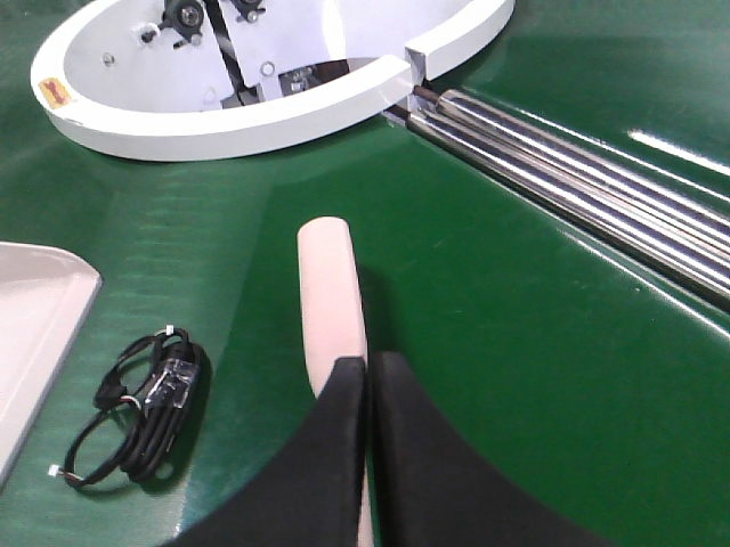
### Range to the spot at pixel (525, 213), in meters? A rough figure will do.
It's about 0.46 m away.

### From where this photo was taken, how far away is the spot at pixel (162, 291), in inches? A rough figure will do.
Looks like 18 in.

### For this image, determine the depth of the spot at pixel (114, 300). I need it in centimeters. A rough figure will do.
Its depth is about 46 cm.

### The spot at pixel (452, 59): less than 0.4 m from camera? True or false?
False.

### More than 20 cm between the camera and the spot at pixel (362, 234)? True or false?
True.

